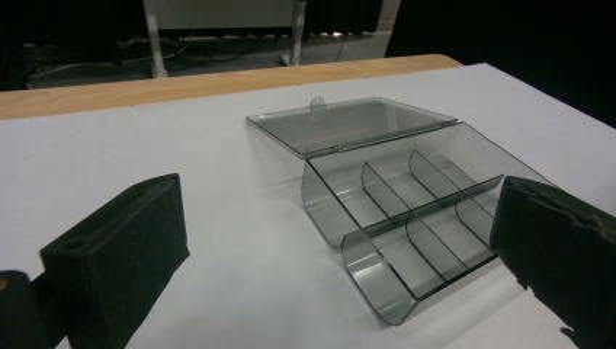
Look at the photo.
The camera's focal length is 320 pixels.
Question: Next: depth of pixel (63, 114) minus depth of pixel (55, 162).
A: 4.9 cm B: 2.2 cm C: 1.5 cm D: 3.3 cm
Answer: A: 4.9 cm

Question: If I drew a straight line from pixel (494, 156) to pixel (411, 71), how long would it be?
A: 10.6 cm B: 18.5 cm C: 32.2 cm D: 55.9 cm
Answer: C: 32.2 cm

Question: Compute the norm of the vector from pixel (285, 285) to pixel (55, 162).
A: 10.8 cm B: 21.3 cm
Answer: B: 21.3 cm

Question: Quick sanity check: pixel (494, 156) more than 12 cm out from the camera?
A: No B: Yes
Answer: B: Yes

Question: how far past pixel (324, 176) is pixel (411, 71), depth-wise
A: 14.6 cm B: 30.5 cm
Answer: B: 30.5 cm

